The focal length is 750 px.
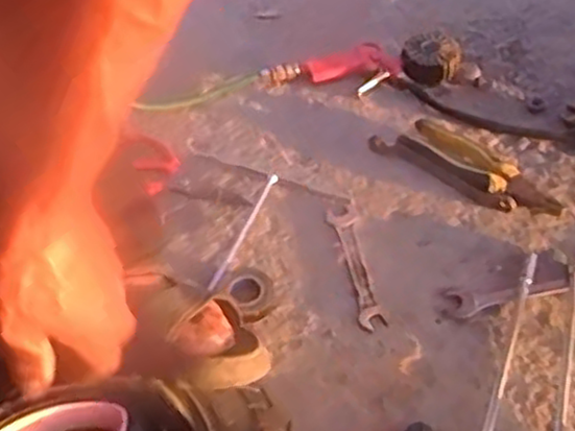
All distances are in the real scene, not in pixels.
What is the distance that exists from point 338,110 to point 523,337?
14.71 inches

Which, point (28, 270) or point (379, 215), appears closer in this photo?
point (28, 270)

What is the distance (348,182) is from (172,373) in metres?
0.37

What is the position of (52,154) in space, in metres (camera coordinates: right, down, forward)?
(-0.121, -0.031, 0.383)

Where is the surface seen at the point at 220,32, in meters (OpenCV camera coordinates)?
(-0.095, -0.261, 1.063)

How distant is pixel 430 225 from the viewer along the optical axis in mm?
801

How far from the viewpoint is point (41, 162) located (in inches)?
15.23

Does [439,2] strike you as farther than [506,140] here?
Yes

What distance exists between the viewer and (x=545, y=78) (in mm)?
965

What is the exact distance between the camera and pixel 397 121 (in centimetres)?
90.7

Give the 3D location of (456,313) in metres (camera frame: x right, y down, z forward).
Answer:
(0.161, 0.093, 0.721)

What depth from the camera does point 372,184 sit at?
2.768ft

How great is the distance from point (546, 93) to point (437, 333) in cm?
39.9

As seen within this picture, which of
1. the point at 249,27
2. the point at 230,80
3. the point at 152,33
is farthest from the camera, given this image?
the point at 249,27

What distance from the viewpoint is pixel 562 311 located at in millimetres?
712

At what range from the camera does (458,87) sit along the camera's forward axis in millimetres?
966

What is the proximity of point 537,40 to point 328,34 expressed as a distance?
288mm

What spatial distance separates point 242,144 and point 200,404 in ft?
1.31

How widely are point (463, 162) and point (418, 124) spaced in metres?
0.08

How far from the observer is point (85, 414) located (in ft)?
1.90

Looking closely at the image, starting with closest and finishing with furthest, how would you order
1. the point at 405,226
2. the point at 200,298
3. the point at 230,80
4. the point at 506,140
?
the point at 200,298, the point at 405,226, the point at 506,140, the point at 230,80

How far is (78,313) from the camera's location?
43.0 cm

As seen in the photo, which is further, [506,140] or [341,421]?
[506,140]
